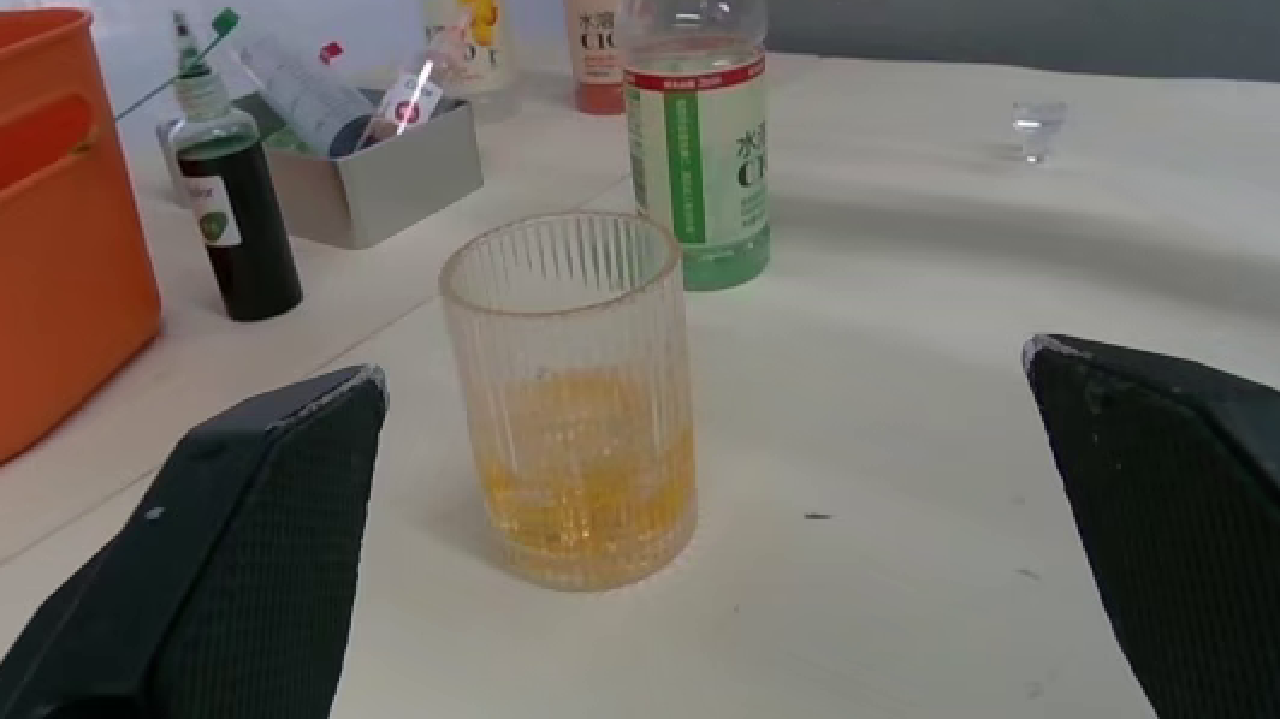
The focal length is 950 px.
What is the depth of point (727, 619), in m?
0.27
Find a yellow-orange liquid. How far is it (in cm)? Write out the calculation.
Location: (590, 494)
Edge pixels: (489, 500), (694, 457)
Span in pixels = √((694 − 489)² + (500 − 457)²) = 209 px
True span ≈ 6.2 cm
Depth = focal length × true span / span in pixels = 950 × 6.2 / 209 = 28.2 cm
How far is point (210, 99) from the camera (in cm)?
41.7
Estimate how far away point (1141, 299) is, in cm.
39.2
